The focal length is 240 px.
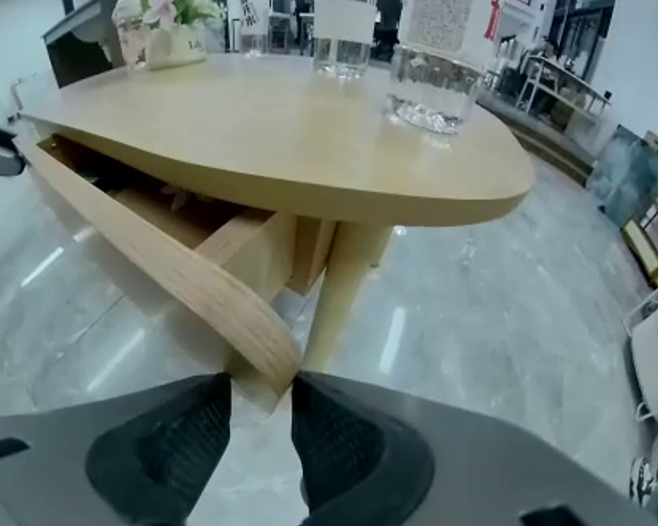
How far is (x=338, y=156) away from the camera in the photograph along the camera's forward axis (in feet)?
0.326

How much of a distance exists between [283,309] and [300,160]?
48.5 centimetres

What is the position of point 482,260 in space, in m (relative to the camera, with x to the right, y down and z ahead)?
(0.542, -0.006, 0.817)

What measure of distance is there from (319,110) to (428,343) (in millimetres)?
577

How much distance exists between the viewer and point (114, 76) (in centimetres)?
28.2

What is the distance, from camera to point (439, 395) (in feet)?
1.630

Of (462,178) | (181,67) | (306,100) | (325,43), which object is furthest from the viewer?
(181,67)

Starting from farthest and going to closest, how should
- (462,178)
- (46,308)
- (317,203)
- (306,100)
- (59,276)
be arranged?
(59,276) → (46,308) → (306,100) → (462,178) → (317,203)

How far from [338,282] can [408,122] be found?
131 millimetres

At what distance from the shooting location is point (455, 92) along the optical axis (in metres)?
0.132

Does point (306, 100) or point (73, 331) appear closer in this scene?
point (306, 100)

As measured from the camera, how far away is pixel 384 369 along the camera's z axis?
51.0 cm

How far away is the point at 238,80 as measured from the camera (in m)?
0.198

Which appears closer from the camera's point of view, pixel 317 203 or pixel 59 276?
pixel 317 203

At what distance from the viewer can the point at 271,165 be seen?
0.085 metres

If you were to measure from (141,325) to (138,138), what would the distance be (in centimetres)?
50.5

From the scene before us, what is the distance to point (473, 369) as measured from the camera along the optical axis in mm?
549

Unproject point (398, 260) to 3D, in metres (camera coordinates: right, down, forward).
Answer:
(0.208, -0.007, 0.729)

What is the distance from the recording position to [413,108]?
0.147 meters

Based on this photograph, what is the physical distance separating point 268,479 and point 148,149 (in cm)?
49.8

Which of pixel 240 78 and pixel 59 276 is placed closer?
pixel 240 78

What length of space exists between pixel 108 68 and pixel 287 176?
1865 millimetres

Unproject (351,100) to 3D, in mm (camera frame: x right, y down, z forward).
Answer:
(24, -130, 175)
